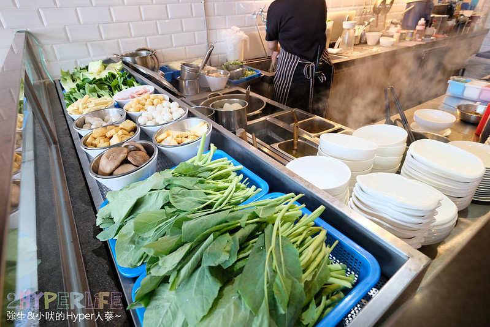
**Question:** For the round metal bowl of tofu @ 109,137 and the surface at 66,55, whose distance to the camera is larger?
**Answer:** surface at 66,55

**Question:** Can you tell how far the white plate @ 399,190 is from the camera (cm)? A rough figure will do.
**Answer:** 73

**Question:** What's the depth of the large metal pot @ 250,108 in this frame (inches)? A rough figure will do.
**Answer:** 65

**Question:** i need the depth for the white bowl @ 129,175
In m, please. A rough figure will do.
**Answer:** 0.76

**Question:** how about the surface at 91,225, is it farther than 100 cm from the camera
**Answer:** no

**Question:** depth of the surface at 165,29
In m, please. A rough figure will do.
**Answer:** 1.97

